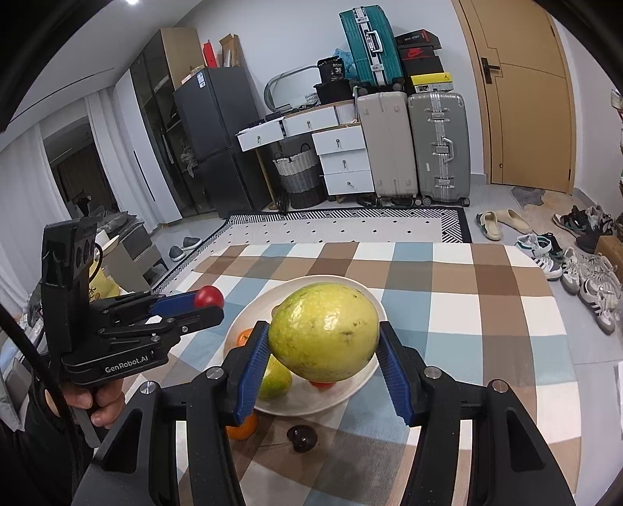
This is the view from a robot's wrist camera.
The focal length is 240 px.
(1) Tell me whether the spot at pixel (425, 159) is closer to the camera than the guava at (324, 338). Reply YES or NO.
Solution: NO
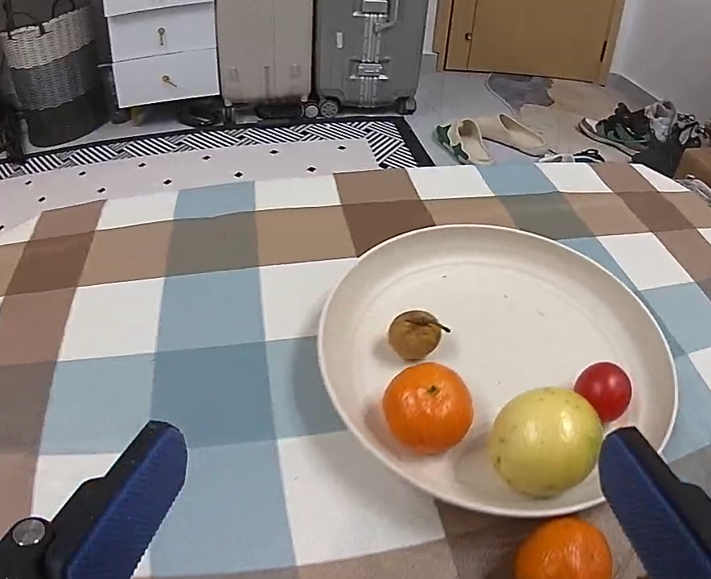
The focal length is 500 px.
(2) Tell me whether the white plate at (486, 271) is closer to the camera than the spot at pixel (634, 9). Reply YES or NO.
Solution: YES
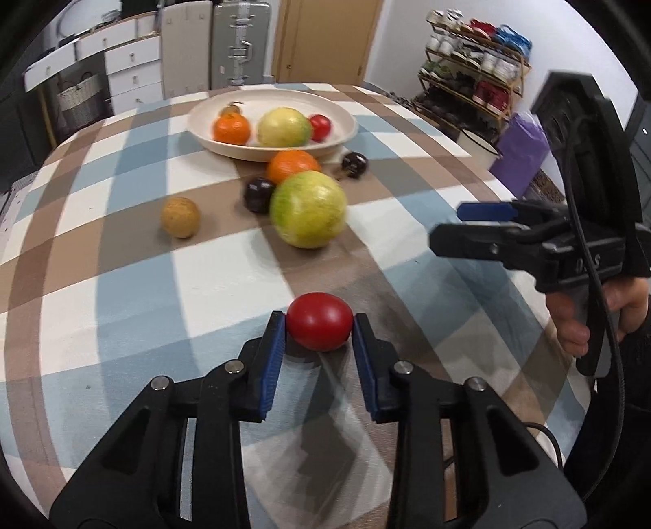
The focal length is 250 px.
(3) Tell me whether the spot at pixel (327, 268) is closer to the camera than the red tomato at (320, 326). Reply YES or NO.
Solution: NO
